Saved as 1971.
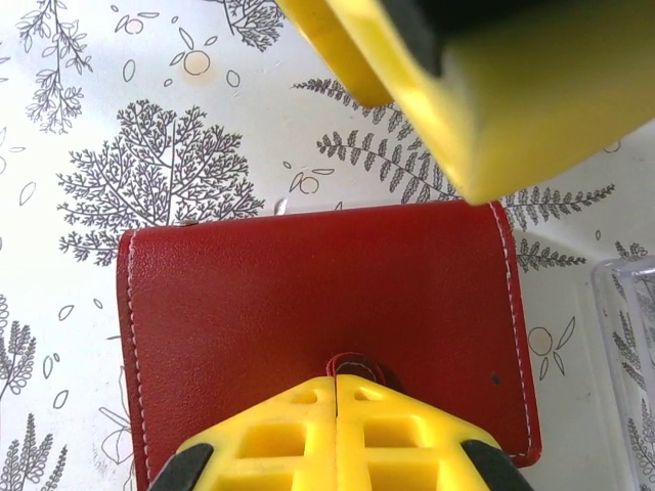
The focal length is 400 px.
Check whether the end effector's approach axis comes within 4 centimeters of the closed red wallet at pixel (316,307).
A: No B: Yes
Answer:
B
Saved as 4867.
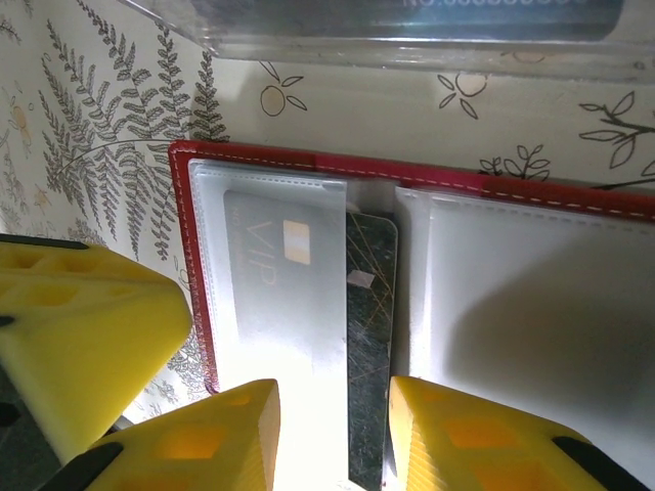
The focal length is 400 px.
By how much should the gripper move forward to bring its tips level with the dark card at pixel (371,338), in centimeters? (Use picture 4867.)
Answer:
1.5 centimeters.
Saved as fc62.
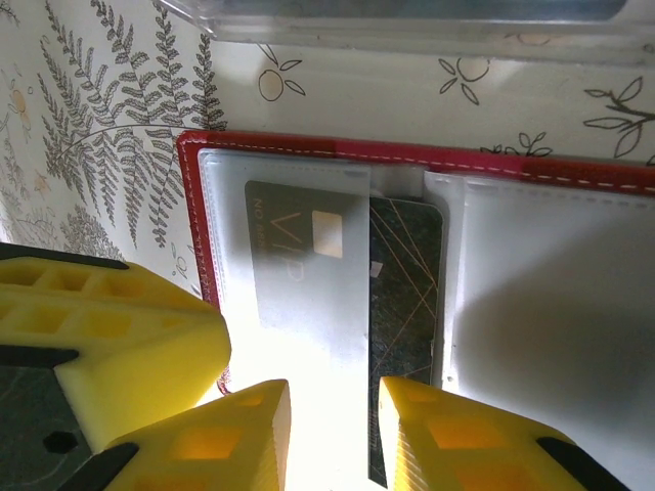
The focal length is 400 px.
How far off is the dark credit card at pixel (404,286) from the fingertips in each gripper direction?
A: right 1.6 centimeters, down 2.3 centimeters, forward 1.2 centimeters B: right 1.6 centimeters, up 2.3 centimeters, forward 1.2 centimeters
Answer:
B
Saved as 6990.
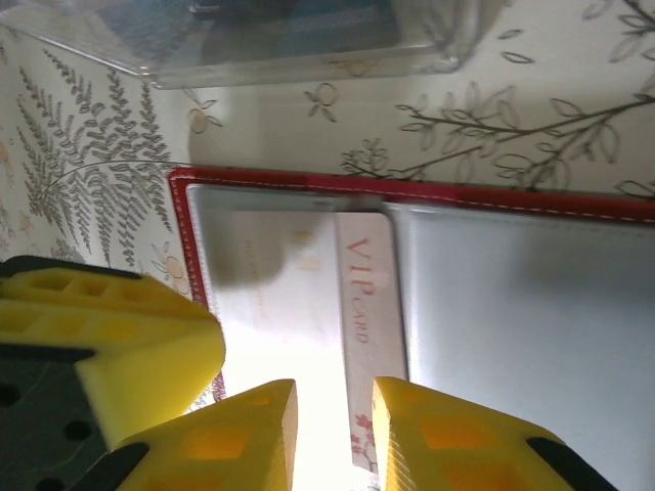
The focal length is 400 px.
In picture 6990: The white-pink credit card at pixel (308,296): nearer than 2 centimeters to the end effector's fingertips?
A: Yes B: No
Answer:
B
